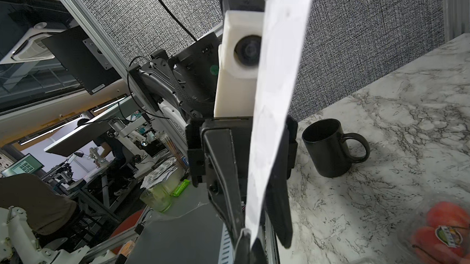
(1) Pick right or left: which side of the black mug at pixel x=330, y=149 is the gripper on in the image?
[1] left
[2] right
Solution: 1
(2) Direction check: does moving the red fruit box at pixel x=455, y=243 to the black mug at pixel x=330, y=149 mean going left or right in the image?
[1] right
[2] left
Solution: 2
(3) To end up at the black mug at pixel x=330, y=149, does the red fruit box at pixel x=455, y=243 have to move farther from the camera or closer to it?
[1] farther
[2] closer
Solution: 1
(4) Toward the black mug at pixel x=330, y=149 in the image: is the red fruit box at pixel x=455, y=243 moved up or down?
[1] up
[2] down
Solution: 1
